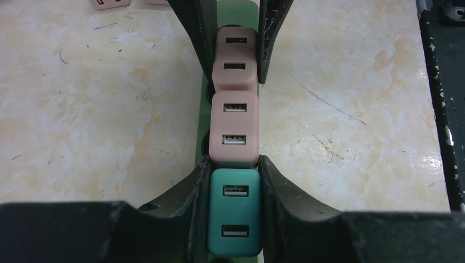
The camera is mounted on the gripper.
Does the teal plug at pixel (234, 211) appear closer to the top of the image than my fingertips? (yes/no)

no

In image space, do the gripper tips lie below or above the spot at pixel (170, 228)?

above

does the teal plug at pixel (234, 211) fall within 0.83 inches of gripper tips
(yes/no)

no

